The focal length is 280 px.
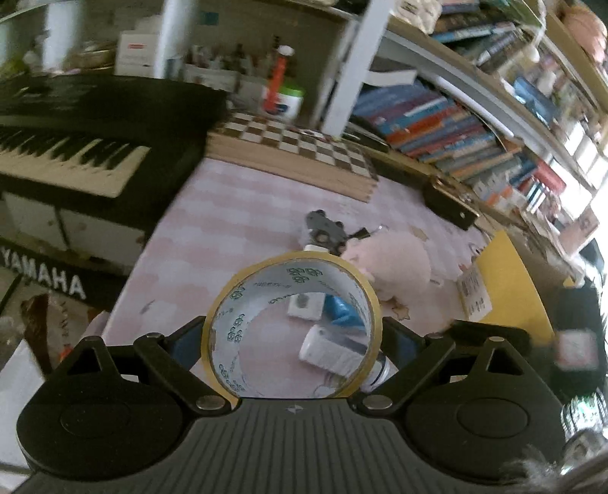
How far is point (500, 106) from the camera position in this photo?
1.789 ft

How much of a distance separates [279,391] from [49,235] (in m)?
1.128

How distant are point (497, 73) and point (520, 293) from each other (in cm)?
56.8

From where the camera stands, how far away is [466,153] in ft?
2.044

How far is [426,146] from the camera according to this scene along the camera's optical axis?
0.623 meters

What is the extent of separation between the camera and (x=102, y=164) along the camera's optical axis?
1.058 ft

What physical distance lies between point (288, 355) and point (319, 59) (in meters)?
0.733

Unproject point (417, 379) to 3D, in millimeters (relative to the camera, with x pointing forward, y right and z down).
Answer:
(68, 34, 35)

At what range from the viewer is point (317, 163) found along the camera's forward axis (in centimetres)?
43.3

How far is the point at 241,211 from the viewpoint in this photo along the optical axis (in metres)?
0.360

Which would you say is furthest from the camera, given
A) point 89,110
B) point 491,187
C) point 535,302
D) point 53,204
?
point 491,187

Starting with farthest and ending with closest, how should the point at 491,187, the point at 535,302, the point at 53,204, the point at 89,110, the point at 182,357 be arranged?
the point at 491,187, the point at 89,110, the point at 53,204, the point at 535,302, the point at 182,357

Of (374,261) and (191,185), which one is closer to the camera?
(374,261)

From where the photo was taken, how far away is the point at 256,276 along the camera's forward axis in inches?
5.35

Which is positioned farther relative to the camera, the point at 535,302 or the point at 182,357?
the point at 535,302

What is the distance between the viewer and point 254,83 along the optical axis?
61.4cm

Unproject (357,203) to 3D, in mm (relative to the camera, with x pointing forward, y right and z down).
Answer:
(467, 107, -84)

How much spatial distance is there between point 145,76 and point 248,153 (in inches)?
15.67

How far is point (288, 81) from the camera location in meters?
0.589

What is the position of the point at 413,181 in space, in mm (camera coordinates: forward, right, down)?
(613, 281, -169)

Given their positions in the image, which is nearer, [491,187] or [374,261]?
[374,261]

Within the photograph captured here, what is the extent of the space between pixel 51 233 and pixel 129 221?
2.928 feet

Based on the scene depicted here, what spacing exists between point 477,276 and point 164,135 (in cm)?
51.6
